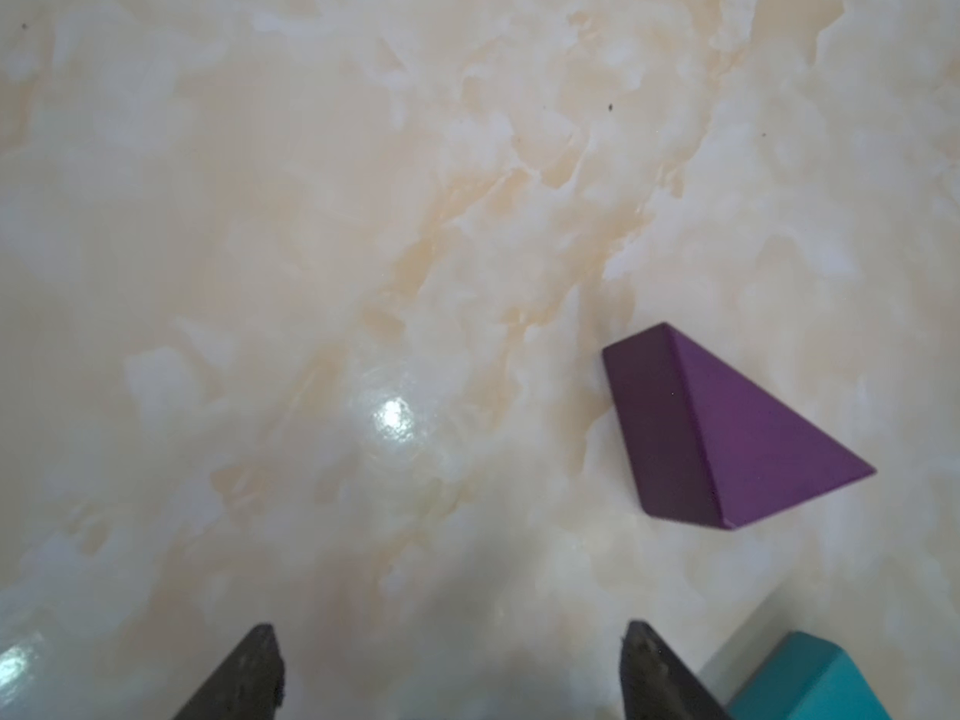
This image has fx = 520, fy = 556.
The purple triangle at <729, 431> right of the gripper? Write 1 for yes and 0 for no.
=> 1
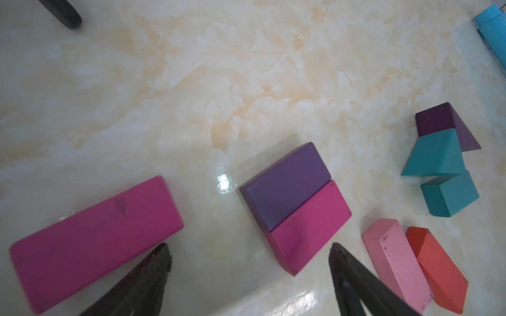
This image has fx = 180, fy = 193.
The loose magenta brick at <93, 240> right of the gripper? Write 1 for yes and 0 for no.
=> 0
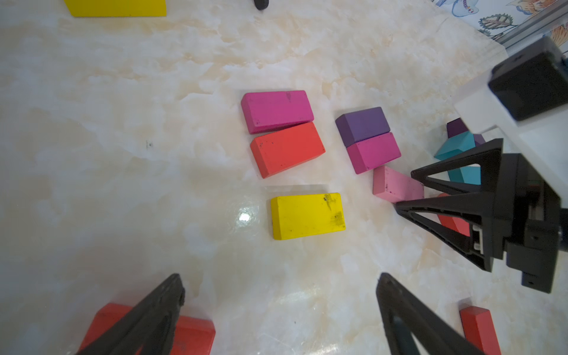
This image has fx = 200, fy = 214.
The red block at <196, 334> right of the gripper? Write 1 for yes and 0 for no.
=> 0
